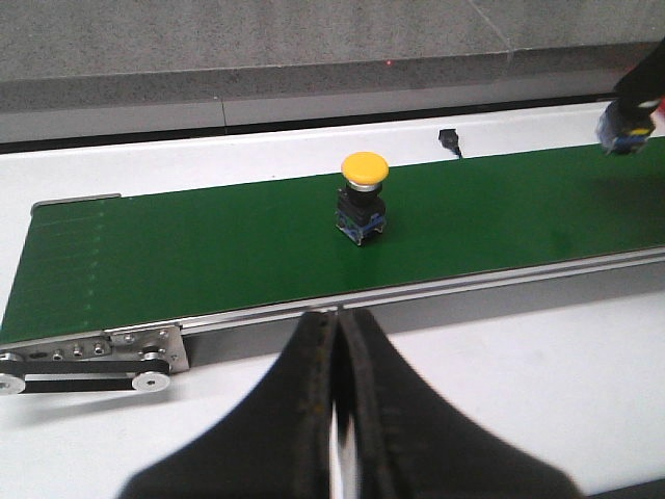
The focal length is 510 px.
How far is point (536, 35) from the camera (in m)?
0.682
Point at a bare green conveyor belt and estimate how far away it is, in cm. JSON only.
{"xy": [116, 262], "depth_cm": 42.0}
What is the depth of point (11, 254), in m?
0.514
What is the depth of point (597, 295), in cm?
49.4
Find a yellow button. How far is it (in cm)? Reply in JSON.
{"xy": [366, 168], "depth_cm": 38.9}
